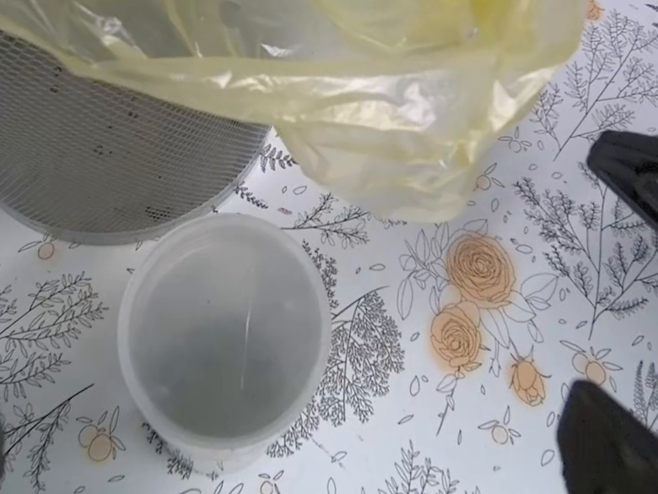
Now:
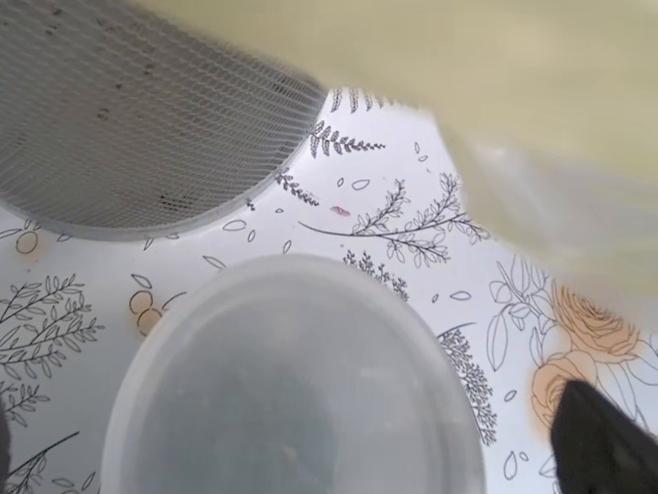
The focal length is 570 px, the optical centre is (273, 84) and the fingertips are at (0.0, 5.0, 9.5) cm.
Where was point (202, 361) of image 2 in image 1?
[166, 299]
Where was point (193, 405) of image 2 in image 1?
[164, 332]
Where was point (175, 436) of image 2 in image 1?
[155, 352]
